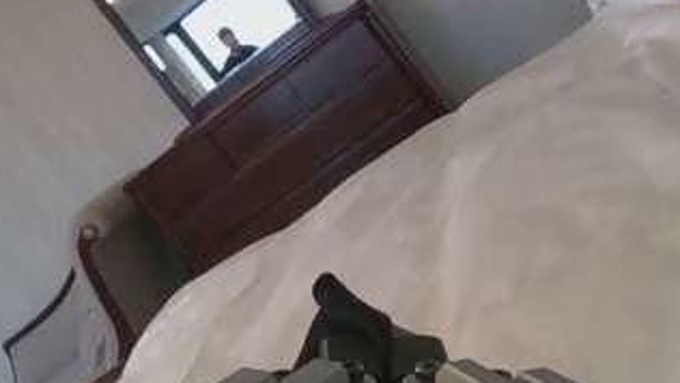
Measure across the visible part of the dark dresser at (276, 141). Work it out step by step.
True size ≈ 114.0 cm
Edge pixels: (159, 225), (404, 50)
Apparent size = √((404 - 159)² + (225 - 50)²) = 301 px
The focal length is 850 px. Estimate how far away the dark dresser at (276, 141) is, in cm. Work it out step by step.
Distance = focal length × true size / apparent size = 850 × 114.0 / 301 = 321.9 cm
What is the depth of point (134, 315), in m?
3.10
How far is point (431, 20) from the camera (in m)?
3.42
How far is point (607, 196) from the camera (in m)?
0.65
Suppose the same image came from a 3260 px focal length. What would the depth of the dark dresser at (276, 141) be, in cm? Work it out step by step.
Distance = focal length × true size / apparent size = 3260 × 114.0 / 301 = 1234.7 cm
